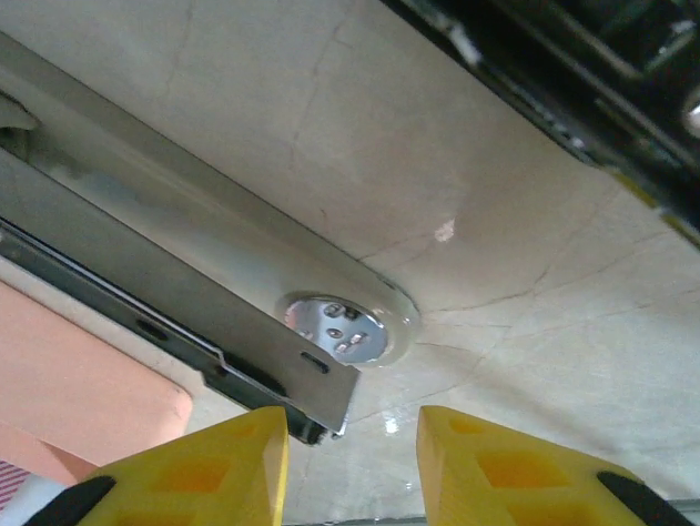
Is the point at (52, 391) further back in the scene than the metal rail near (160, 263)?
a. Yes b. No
a. Yes
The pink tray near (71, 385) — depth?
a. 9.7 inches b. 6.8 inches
b. 6.8 inches
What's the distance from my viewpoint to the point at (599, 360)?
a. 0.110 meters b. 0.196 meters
a. 0.110 meters
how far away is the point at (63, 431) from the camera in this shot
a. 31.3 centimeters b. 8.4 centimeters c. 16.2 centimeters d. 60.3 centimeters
c. 16.2 centimeters
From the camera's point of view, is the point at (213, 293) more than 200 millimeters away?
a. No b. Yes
a. No
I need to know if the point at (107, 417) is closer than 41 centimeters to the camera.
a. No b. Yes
b. Yes
